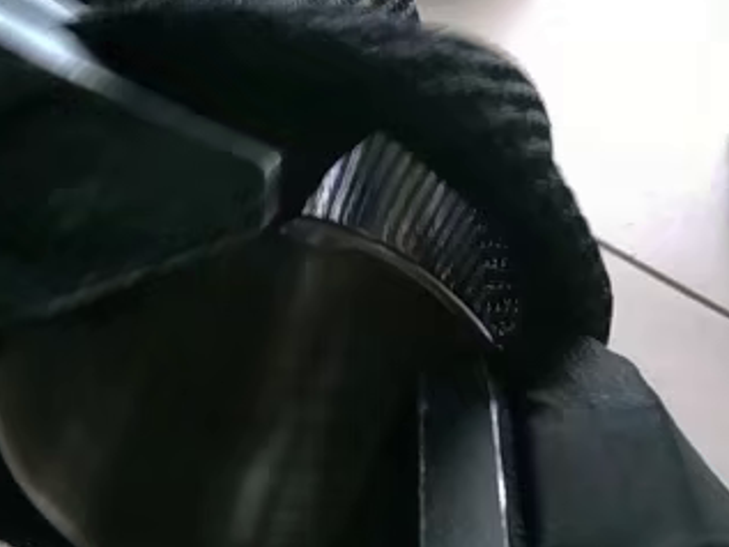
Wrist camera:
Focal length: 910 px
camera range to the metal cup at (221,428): 93 mm
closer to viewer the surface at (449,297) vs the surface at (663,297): The surface at (449,297)
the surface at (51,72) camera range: 63 mm
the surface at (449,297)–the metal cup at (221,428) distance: 28 mm
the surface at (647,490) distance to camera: 62 mm
